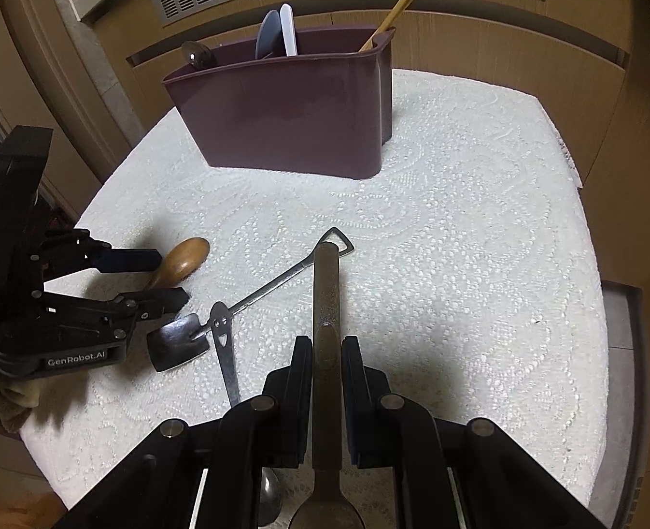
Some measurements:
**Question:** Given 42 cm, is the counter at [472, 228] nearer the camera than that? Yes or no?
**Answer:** yes

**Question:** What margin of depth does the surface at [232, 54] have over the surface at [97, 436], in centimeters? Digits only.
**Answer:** 8.5

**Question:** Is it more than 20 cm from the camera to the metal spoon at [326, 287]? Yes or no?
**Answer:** no

